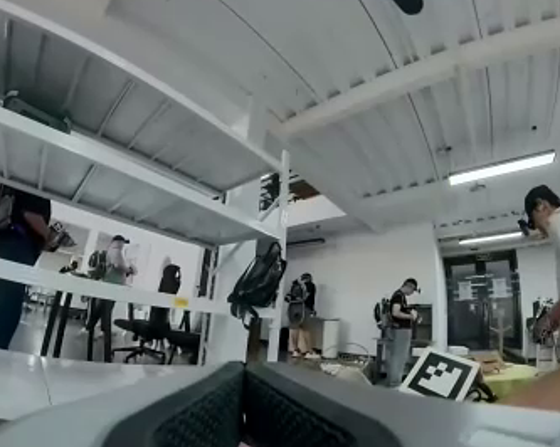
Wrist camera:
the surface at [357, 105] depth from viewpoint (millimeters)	2233
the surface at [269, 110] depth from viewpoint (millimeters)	2584
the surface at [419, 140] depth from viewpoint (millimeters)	2854
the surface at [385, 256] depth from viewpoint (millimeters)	5050
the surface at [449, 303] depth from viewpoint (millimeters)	5733
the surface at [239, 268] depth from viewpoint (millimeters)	1807
